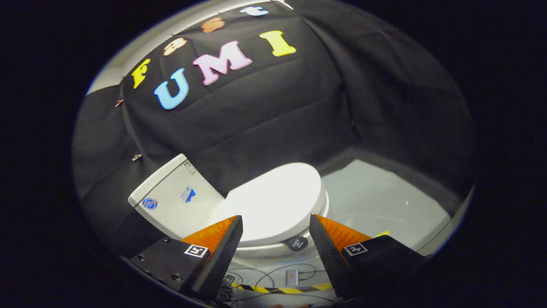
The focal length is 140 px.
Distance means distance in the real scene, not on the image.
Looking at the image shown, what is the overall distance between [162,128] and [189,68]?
572mm

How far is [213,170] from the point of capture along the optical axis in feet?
3.25

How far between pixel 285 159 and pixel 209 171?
592 mm

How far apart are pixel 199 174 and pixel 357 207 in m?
0.82

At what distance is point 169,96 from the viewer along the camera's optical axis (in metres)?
0.71

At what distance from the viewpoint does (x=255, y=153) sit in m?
0.97

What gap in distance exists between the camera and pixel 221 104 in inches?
31.27

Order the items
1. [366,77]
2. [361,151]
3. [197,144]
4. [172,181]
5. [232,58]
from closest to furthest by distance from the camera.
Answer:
1. [172,181]
2. [366,77]
3. [232,58]
4. [197,144]
5. [361,151]

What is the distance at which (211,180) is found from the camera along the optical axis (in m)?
1.03

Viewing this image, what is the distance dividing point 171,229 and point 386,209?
930 millimetres

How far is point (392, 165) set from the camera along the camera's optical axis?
0.75 m

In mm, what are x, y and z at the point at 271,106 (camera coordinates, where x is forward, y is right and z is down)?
(832, -32, -386)

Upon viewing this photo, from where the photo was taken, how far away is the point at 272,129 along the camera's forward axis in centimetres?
90.3

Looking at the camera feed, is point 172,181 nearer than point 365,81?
Yes

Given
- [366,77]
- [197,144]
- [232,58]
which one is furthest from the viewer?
[197,144]

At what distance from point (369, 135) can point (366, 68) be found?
1.878 feet

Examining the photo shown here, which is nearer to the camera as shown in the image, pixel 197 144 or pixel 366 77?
pixel 366 77

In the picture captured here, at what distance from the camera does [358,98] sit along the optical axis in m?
0.76

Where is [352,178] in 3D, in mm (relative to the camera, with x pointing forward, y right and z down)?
(847, 514, 143)

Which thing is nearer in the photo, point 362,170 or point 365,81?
point 365,81

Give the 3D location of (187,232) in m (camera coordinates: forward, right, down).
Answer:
(0.332, -0.298, 0.279)

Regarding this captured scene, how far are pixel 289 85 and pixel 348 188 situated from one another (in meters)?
0.84

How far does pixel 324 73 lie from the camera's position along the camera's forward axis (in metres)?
0.75
